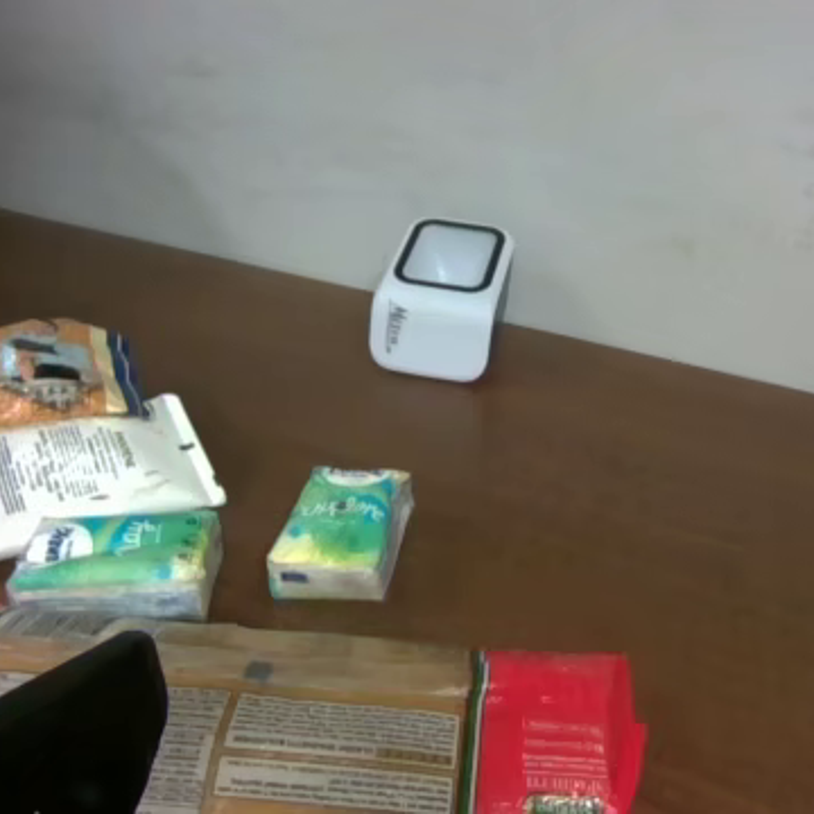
how far left or right do the fingers have to go to be in line with the snack bag seen at (41, 371)
A rough figure will do.
left 0.25 meters
Report the distance the snack bag seen at (41, 371) lies ahead of the fingertips along the gripper's heading. A rough figure will do.
approximately 0.27 meters
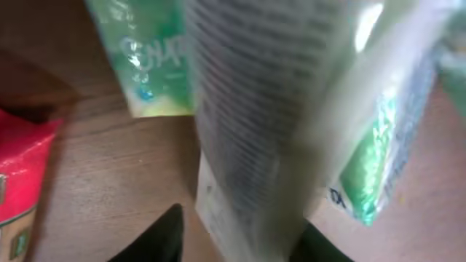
how far left or right do the fingers have to go to be in line with the snack bag seen at (26, 137)
A rough figure will do.
left 0.11 meters
Report the distance the snack bag seen at (26, 137) lies ahead of the fingertips along the gripper's heading. A rough figure will do.
approximately 0.04 meters
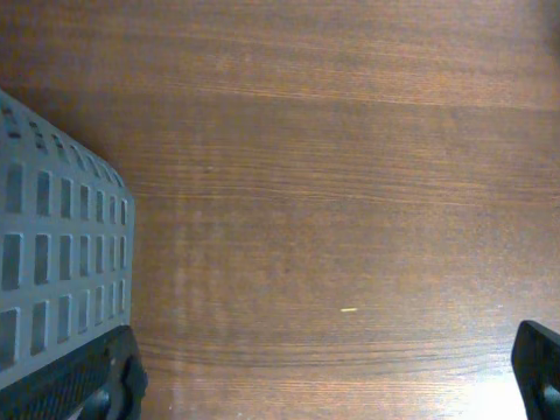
how far left or right do the fingers have to go to be in line with the grey perforated basket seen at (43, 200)
A rough figure will do.
left 0.15 meters
Report the distance the grey perforated basket lies ahead of the fingertips along the gripper's heading. A rough figure will do.
approximately 0.11 meters
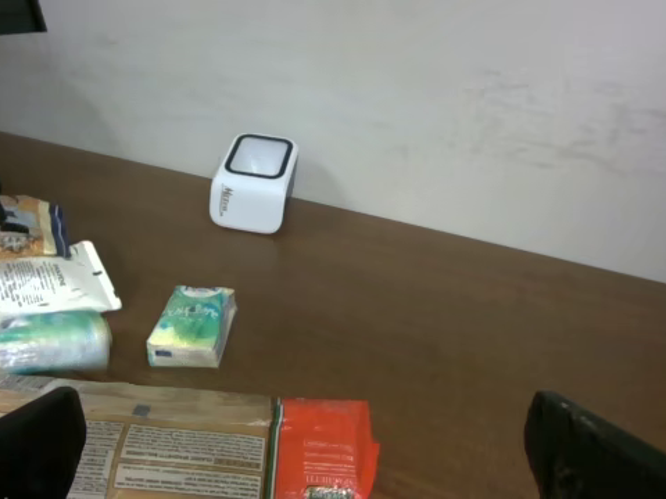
how far left or right do the fingers have to go to be in line with the green tissue pack
A rough figure will do.
left 0.08 meters
Report the distance the green tissue pack lies ahead of the fingertips along the gripper's heading. A rough figure will do.
approximately 0.21 meters
